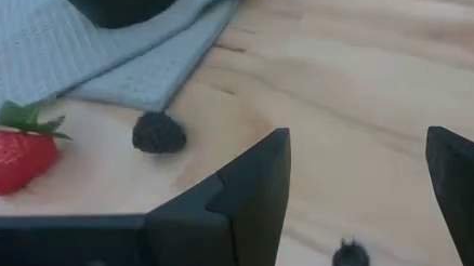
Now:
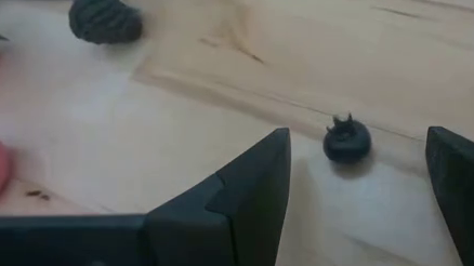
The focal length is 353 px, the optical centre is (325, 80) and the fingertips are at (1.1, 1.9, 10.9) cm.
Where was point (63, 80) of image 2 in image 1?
[116, 182]
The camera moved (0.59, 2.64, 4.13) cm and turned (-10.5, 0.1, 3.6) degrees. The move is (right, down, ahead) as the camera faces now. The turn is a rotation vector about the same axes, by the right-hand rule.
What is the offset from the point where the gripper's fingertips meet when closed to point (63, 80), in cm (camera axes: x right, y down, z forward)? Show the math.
Match in image 1: (116, 182)
Lens distortion: small
With the camera's turn undone = (116, 182) rotated by (10.5, -0.1, -3.6) degrees = (128, 127)
Parallax in x = 128 - 63 = 65 px
Pixels from centre = 128 - 325 = -197 px
Depth = (focal length * move right - pixels from centre * move ahead) / parallax = (353 * 0.59 - (-197) * 4.13) / 65 = (208.27 - (-813.61)) / 65 = 1021.88 / 65 = 15.7 cm
Right of the camera = (x - centre x) * depth / focal length = (63 - 325) * 15.7 / 353 = -11.7 cm
Down from the camera = (y - centre y) * depth / focal length = (80 - 80) * 15.7 / 353 = 0.0 cm
From the fingertips = (right, down, depth) - fingertips = (-11.7, 0.0, 15.7) - (1.1, 1.9, 10.9) = (-12.8, -1.9, 4.8) cm
If I closed now, would that point be between the fingertips? no
